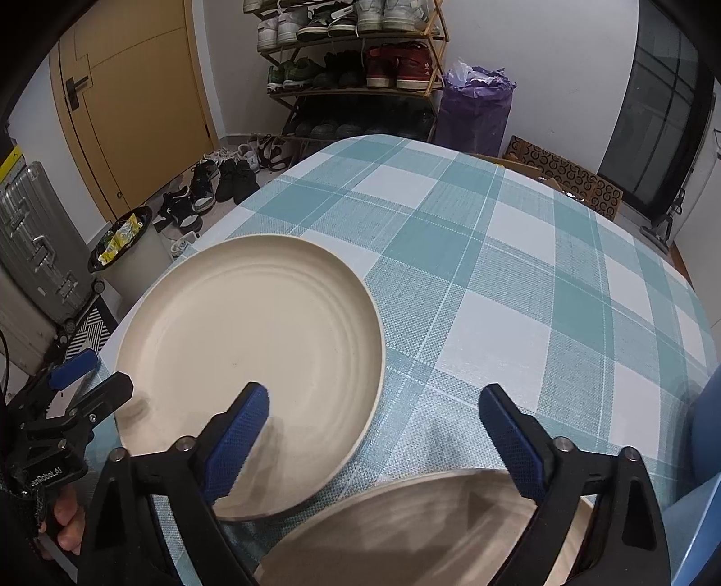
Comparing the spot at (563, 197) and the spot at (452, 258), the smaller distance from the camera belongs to the spot at (452, 258).
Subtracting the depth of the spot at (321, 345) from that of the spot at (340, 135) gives 69.2 cm.
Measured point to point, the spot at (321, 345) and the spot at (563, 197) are 38.2 cm apart.
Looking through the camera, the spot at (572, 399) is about 15.2 cm away.
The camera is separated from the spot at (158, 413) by 14.3 cm.
